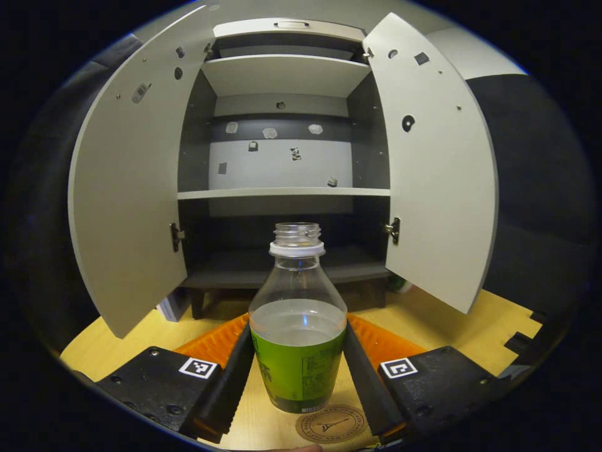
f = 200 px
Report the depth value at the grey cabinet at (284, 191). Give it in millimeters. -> About 367 millimeters
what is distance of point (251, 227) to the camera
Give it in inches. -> About 24.5 inches
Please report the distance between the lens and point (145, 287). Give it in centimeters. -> About 21.4 centimeters
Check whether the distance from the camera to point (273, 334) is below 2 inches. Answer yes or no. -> No
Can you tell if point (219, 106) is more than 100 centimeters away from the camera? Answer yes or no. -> No
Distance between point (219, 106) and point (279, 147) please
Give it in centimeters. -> About 30.0 centimeters
